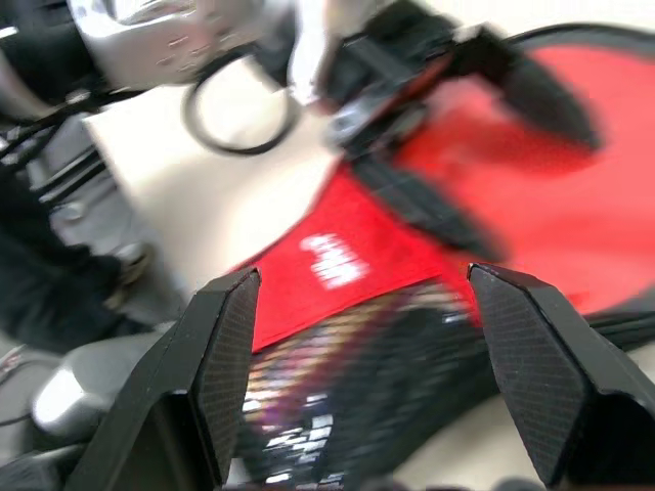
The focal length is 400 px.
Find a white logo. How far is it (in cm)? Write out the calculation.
Position in the image: (338, 266)
Endpoints: (316, 274), (346, 245)
Span in pixels = √((346 − 316)² + (274 − 245)²) = 42 px
Real span ≈ 2.1 cm
Distance from the camera = focal length × real span / span in pixels = 400 × 2.1 / 42 = 20.0 cm
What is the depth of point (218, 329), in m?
0.07
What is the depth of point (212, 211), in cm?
26.7
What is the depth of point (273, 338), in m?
0.20
